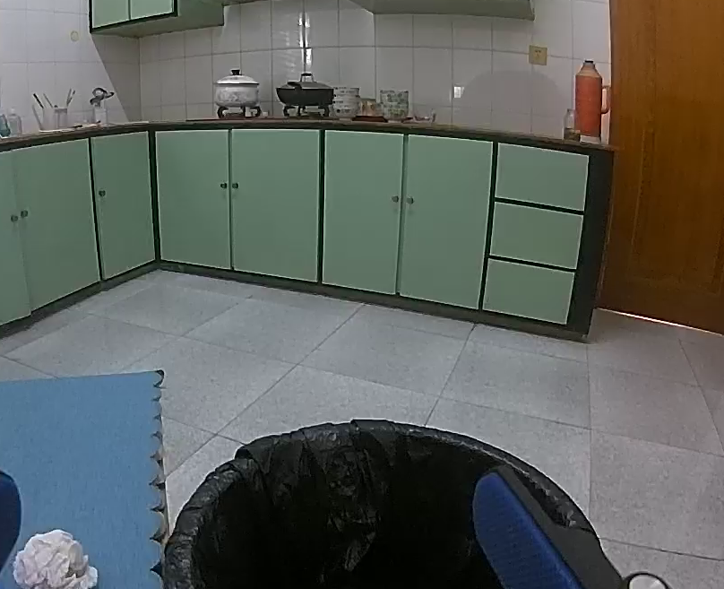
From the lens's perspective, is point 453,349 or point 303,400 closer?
point 303,400

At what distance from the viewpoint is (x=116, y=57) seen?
272.7 centimetres

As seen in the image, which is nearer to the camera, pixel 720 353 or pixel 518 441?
pixel 518 441

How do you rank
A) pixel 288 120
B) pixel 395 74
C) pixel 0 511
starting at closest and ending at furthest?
pixel 0 511 → pixel 288 120 → pixel 395 74

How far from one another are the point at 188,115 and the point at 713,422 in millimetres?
2929

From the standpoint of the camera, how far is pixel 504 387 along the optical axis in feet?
5.634

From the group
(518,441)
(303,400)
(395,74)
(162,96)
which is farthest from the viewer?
(162,96)

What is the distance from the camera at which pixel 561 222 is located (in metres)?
1.967

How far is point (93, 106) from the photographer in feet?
8.560

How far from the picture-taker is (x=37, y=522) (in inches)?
14.28

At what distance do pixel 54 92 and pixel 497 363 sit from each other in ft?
7.979

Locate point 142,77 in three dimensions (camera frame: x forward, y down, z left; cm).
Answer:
(293.8, -133.2, 126.6)

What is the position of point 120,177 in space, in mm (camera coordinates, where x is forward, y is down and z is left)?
(2320, -557, 1091)

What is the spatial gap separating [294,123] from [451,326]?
105.0 cm

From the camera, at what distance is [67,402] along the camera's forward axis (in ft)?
1.778

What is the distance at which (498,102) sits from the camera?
7.821ft

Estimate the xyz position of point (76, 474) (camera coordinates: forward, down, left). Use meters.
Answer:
(0.430, 0.164, 0.254)

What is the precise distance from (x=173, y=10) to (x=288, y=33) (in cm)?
59.6

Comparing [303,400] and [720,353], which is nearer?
[303,400]

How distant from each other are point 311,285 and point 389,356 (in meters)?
0.681

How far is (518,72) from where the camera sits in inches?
91.18

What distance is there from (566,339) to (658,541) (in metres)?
1.126

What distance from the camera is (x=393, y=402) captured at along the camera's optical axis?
1598mm
